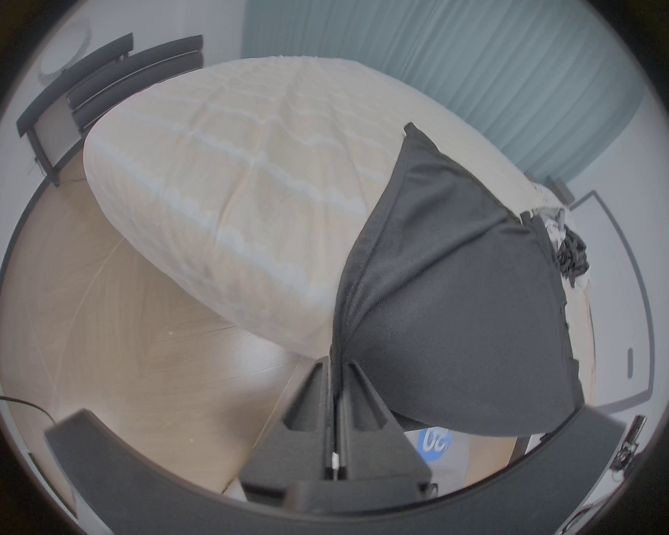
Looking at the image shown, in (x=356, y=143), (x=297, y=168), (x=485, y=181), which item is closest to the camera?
(x=297, y=168)

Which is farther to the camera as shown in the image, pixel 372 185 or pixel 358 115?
pixel 358 115

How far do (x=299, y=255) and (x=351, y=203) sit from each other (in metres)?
0.071

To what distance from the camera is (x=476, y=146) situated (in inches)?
19.40

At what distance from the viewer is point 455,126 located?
0.540 meters

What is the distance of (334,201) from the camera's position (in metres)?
0.154

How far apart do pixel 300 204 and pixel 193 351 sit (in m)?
0.524

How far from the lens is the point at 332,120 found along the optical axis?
22.8cm

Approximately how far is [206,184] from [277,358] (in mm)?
467

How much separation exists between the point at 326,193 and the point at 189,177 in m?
0.130

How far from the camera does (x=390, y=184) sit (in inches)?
7.10

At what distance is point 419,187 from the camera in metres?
0.181

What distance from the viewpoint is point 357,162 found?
0.637 feet

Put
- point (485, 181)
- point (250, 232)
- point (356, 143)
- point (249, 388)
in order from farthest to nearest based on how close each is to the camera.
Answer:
point (249, 388), point (485, 181), point (356, 143), point (250, 232)

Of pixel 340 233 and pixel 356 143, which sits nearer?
pixel 340 233

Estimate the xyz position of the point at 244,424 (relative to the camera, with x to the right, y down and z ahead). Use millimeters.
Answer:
(-237, 421, 358)

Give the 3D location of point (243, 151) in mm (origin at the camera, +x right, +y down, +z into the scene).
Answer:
(-91, -118, 153)

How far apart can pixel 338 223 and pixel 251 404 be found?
0.519 metres

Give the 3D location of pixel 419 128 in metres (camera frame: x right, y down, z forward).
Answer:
(0.204, -0.329, 0.335)

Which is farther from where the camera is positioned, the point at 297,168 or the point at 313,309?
the point at 297,168

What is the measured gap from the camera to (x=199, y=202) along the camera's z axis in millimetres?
124

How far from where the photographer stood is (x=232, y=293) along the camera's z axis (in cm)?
14.3

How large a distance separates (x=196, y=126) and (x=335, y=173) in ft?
0.625
